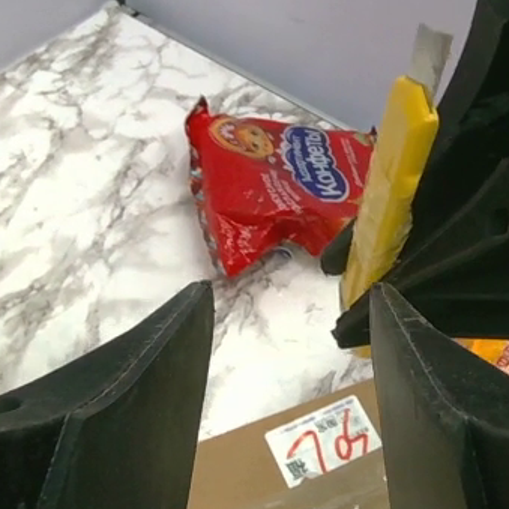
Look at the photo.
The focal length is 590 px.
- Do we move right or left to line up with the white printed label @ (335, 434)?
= right
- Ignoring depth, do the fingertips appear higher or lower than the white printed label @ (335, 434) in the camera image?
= Higher
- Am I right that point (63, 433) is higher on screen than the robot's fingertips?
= No
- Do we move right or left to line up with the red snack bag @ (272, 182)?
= left
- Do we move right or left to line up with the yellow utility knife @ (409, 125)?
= right
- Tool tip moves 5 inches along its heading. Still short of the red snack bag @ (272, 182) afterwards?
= Yes
